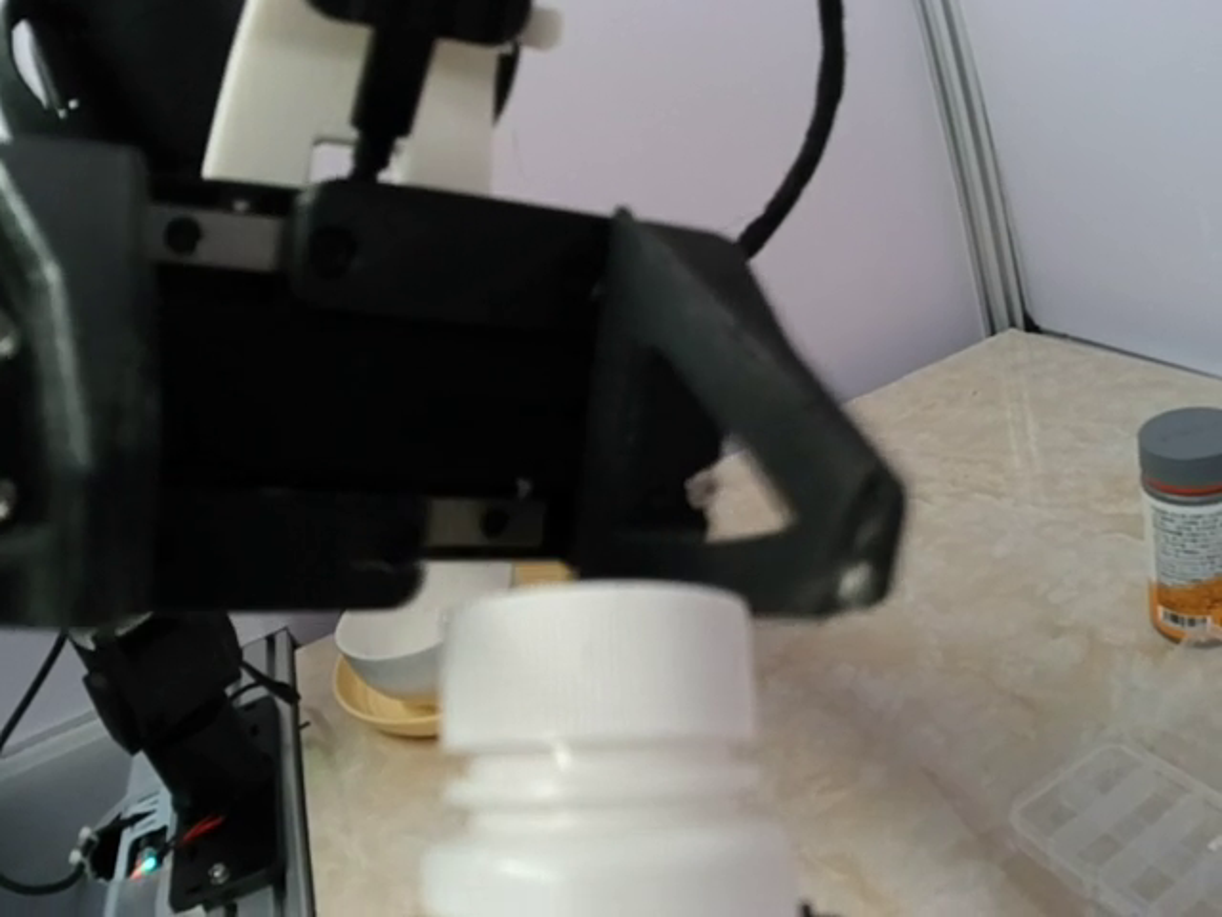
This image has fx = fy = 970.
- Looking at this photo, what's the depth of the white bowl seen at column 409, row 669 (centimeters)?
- around 54.5 cm
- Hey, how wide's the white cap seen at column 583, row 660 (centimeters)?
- around 1.3 cm
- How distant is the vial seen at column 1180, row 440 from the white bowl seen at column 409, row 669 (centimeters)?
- around 42.0 cm
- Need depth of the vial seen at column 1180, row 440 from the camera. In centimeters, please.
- around 40.6 cm
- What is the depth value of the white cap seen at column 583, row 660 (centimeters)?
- around 7.5 cm
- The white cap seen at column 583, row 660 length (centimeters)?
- around 2.6 cm
